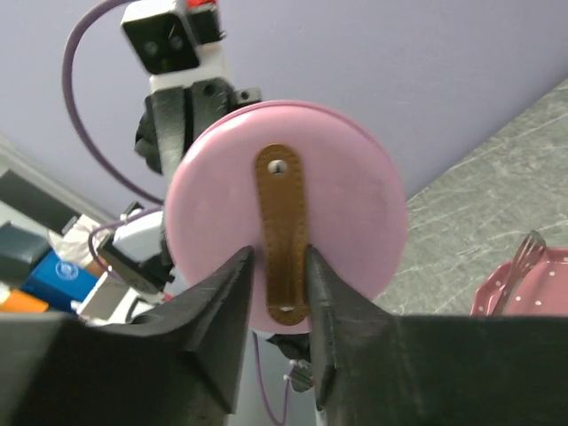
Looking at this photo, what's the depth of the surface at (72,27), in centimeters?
Approx. 63 centimeters.
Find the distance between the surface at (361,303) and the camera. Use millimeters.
Approx. 86 millimeters.
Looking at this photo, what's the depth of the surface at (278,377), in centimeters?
Approx. 74 centimeters.
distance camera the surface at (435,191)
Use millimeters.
Approx. 734 millimeters.
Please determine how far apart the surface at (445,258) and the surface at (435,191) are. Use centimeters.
Approx. 18 centimeters.
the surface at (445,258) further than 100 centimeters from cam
No.
